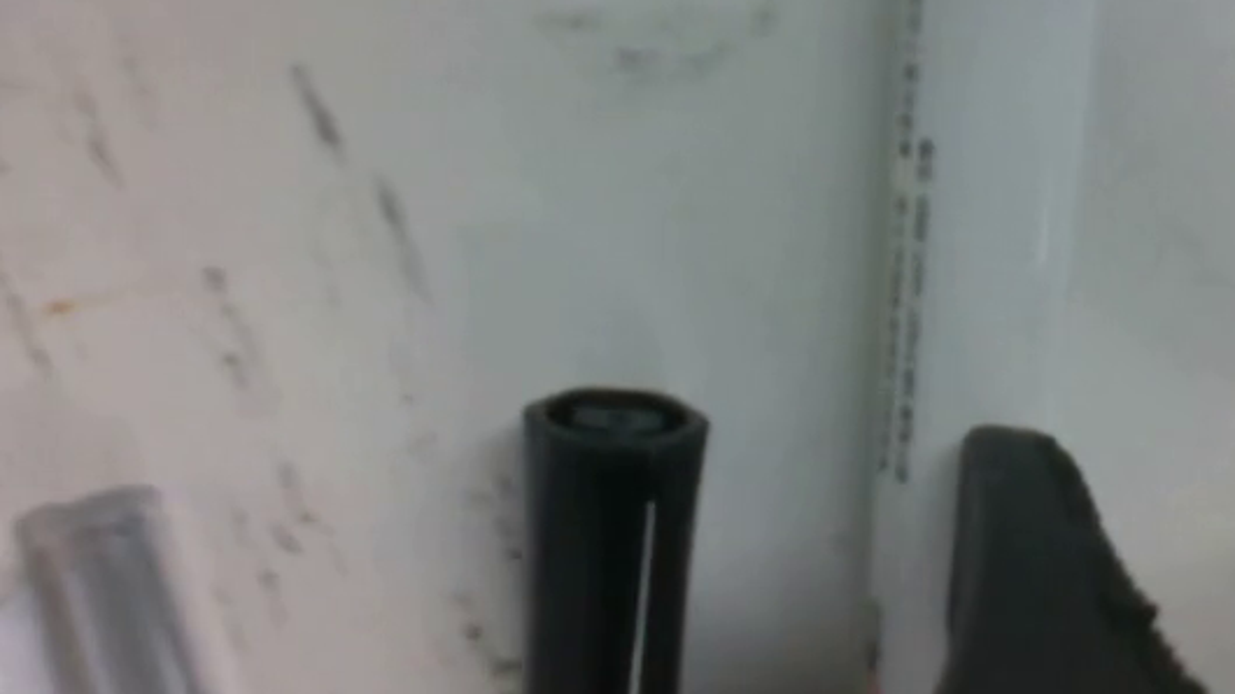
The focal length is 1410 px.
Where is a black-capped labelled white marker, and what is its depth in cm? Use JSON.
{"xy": [611, 576], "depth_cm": 12.4}
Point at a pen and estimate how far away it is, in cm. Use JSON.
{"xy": [991, 131], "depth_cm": 11.9}
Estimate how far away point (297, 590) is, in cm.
13.6
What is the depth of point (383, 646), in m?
0.137
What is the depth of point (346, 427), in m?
0.133
